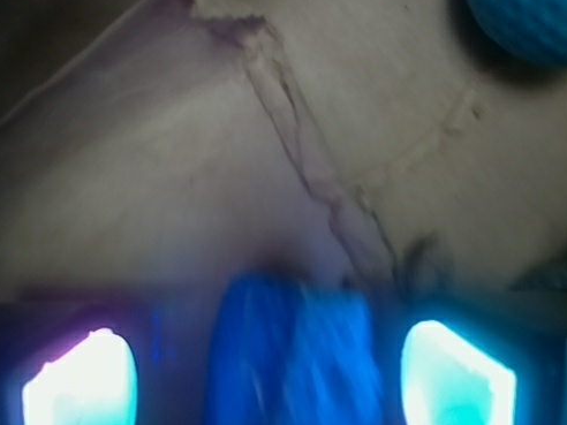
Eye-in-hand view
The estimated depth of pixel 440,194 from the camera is 4 in.
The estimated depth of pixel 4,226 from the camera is 3 in.
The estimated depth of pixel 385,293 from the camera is 4 in.
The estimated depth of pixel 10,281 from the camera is 3 in.
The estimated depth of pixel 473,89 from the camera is 4 in.
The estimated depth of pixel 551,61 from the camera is 3 in.
